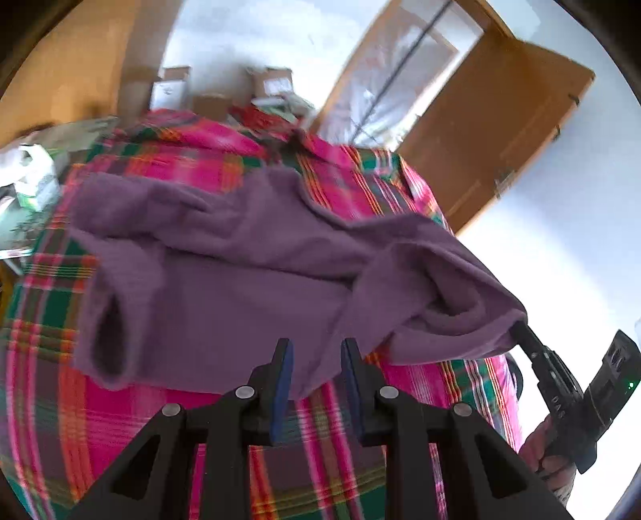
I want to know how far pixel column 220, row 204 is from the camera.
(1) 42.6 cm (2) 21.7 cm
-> 2
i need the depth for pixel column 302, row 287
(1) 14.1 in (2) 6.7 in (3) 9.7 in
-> 3
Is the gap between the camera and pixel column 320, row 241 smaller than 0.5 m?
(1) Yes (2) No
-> 1
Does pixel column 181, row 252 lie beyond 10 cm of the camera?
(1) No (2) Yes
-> 2
